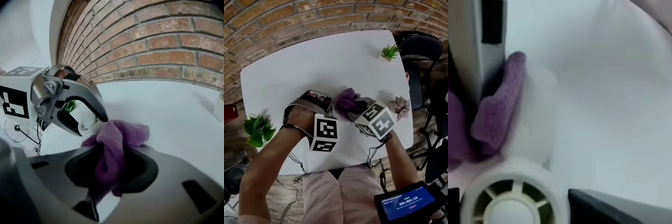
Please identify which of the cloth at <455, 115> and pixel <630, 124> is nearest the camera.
cloth at <455, 115>
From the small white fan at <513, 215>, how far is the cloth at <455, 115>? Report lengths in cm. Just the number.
6.9
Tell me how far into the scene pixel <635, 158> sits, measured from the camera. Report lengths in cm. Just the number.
14.0
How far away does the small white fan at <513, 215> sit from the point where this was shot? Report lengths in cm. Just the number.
7.4
